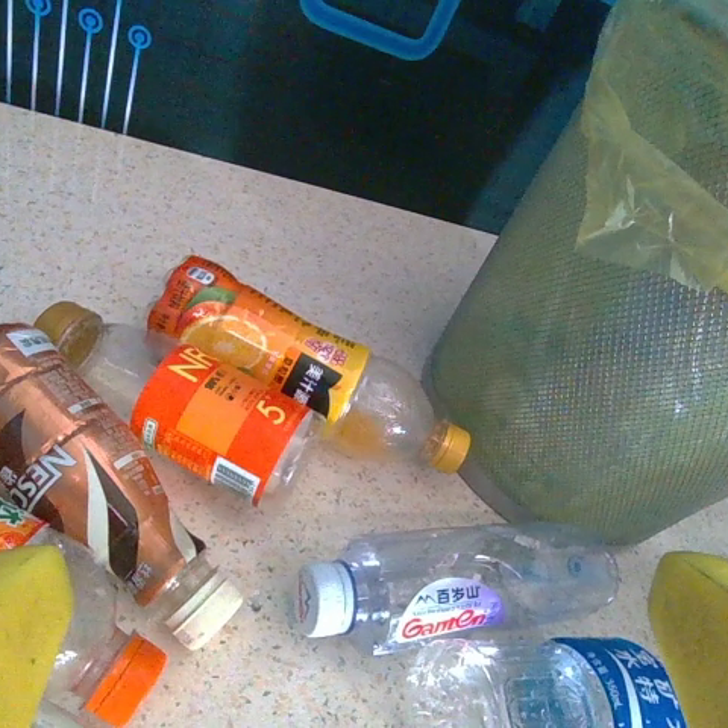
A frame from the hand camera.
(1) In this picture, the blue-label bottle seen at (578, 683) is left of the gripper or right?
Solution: Right.
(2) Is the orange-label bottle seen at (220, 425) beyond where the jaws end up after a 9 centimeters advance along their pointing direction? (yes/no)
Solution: Yes.
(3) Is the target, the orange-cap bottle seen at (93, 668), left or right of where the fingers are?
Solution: Left.
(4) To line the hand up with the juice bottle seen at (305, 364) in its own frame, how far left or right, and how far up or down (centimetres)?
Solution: 3.1 centimeters to the left, 8.1 centimeters down.
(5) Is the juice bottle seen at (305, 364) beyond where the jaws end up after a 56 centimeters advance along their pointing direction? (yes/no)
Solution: No.
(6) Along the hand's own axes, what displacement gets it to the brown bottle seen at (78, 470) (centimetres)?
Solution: 11.6 centimeters to the left, 7.7 centimeters down, 12.7 centimeters forward.
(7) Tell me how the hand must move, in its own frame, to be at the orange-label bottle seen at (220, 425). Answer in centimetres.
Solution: 6.7 centimeters to the left, 8.3 centimeters down, 17.2 centimeters forward.
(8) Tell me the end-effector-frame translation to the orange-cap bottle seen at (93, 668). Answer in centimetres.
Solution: 9.9 centimeters to the left, 12.8 centimeters down, 7.4 centimeters forward.
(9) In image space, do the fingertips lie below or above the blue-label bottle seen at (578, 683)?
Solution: Above.
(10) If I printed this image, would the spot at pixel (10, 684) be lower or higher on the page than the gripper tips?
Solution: Lower.
